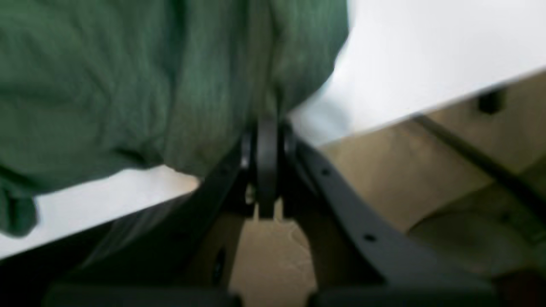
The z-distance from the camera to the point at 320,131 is 191 millimeters.
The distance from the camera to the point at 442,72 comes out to 174 millimeters.
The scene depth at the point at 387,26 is 161 millimeters.
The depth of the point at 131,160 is 179 millimeters.
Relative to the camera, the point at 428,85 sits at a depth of 178 millimeters.
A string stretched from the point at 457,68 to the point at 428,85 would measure 24 millimeters.
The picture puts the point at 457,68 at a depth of 173 millimeters.
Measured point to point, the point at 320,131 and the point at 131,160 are 150 millimeters apart.
